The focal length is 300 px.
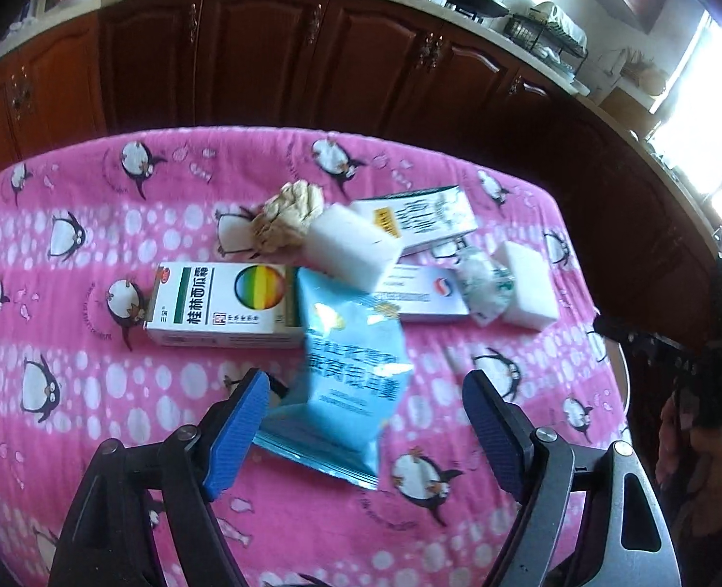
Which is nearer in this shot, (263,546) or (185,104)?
(263,546)

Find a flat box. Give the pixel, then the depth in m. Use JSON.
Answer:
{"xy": [425, 294], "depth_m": 0.234}

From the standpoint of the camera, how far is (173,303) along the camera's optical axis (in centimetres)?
16.2

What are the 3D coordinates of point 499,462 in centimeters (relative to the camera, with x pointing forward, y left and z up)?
(7.4, -4.3, -5.2)

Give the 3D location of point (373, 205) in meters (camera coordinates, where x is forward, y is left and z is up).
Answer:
(0.231, -0.010, 0.070)

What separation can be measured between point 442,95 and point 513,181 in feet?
3.02

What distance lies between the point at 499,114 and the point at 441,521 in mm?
1459

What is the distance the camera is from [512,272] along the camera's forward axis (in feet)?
0.87

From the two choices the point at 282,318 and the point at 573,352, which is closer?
the point at 282,318

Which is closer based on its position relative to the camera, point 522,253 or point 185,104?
point 522,253

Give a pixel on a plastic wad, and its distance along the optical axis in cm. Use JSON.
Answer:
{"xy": [483, 286], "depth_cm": 24.1}

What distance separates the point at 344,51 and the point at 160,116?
70.1cm

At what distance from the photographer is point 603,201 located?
3.149 feet

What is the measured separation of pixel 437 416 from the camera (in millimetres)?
199

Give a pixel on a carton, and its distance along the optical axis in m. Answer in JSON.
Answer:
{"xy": [417, 215], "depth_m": 0.243}

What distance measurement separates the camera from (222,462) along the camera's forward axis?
6.9cm

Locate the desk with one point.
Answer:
(80, 370)

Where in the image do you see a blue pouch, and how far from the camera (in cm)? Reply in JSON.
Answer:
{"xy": [343, 370], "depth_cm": 15.3}

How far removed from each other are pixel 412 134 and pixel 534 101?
0.64 metres

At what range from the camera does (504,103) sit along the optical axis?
1022 millimetres

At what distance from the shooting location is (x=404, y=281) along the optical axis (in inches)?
9.17

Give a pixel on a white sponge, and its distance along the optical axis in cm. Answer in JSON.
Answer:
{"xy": [353, 242], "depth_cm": 18.6}

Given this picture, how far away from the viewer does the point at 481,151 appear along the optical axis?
4.169 feet
